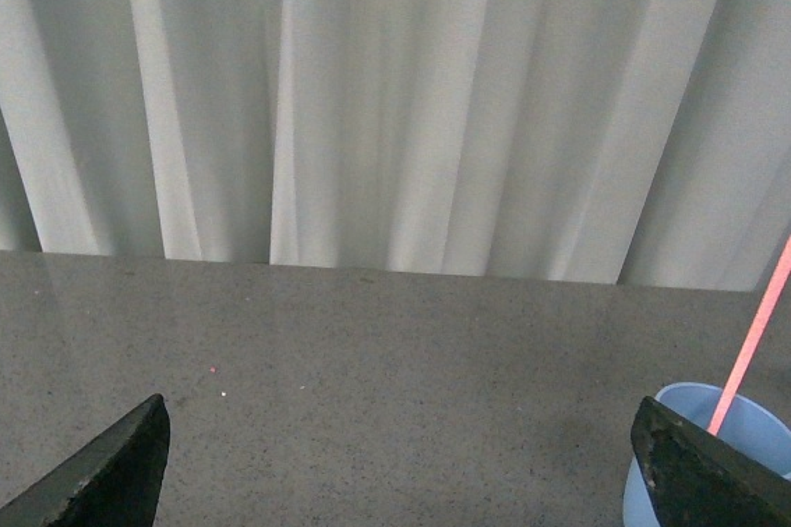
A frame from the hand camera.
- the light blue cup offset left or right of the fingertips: 24.7 cm to the right
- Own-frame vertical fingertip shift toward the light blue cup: down
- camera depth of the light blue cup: 34.4 cm
